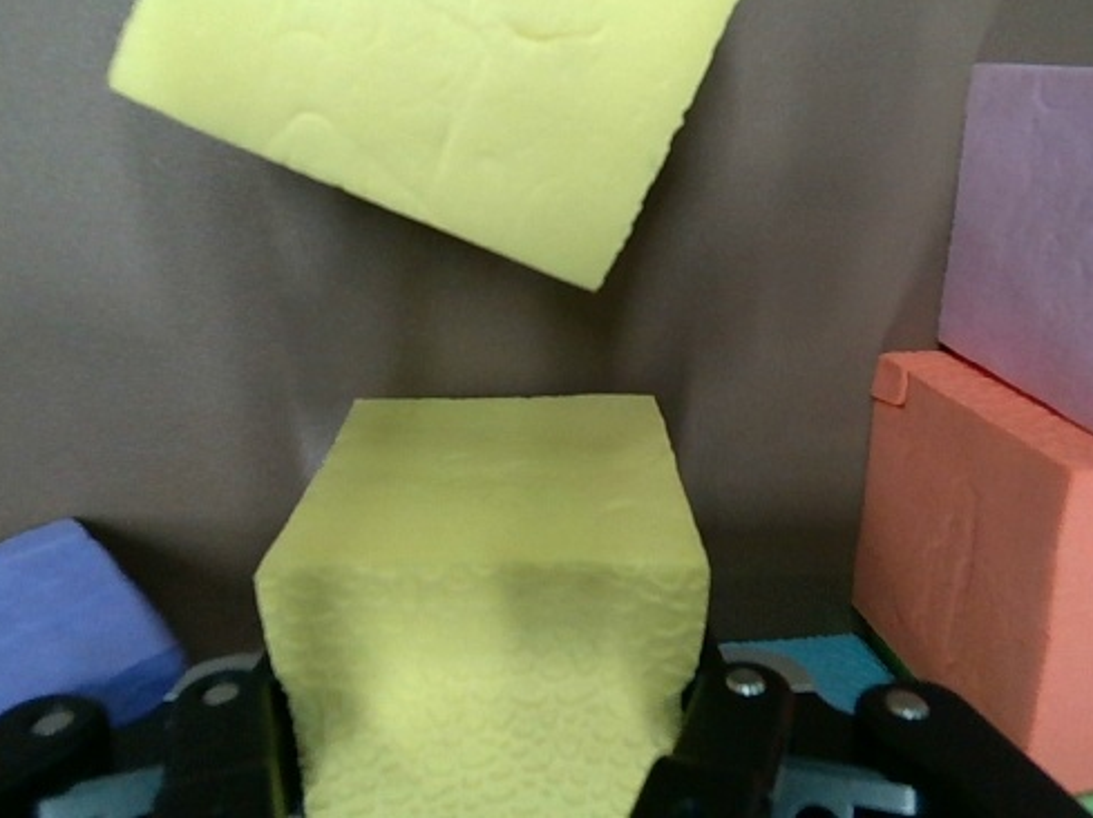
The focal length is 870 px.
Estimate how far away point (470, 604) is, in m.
0.113
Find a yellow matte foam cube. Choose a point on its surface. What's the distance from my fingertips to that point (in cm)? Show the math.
Where the fingertips would meet: pixel (504, 600), depth ≈ 16.4 cm
Yellow matte foam cube: pixel (483, 582), depth ≈ 11.2 cm
Forward = object depth - fingertip depth = 11.2 - 16.4 = -5.2 cm
Right of the fingertips ≈ 0.1 cm
Down from the fingertips ≈ -2.1 cm
Total distance = sqrt(forward^2 + right^2 + down^2) = sqrt((-5.2)^2 + 0.1^2 + (-2.1)^2) = 5.6 cm
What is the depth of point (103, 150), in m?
0.151
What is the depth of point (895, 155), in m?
0.175
